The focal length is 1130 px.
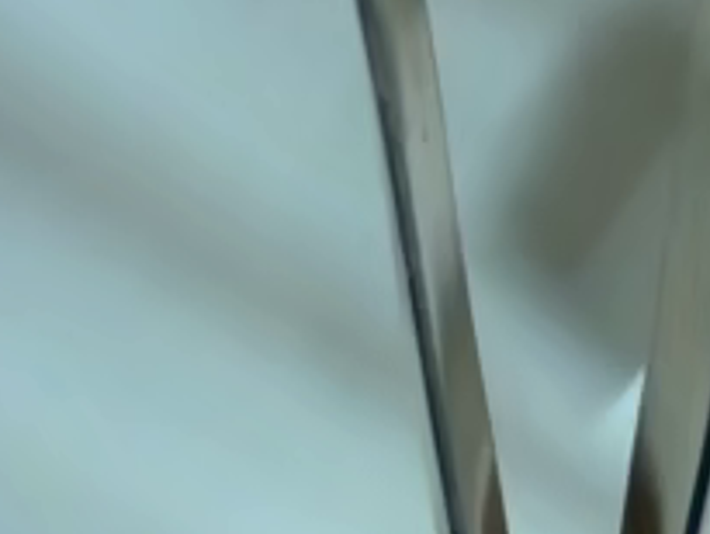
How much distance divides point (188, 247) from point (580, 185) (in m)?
0.081

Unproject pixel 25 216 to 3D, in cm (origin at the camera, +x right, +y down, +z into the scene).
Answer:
(-6.4, -1.0, 24.4)

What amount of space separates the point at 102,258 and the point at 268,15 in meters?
0.060

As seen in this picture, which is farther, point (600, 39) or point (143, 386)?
point (143, 386)

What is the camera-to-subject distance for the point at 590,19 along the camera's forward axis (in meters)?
0.223

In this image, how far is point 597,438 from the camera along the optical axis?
0.789ft

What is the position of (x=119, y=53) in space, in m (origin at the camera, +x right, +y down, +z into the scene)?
(-0.044, -0.041, 0.236)

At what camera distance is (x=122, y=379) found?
0.817 ft

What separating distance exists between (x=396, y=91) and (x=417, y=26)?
0.014 metres

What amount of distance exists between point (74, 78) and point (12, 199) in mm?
28

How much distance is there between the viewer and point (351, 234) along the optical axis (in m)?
0.238

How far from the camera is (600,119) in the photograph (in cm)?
22.6

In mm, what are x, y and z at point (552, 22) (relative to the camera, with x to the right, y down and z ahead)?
(40, -49, 224)

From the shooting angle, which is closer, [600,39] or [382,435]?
[600,39]

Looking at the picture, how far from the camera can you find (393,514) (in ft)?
0.819

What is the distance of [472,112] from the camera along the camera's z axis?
0.756 feet

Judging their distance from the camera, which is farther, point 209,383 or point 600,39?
point 209,383

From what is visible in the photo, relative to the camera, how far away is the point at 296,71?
233mm

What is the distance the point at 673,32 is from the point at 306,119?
7.6 cm

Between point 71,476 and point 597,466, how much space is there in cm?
11.3

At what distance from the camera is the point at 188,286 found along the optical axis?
244mm
